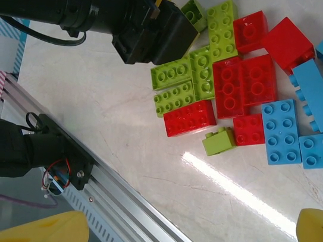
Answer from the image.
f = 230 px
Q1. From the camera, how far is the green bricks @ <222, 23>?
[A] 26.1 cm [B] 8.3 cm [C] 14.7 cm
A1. A

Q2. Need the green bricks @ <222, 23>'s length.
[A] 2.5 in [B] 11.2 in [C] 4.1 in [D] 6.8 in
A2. A

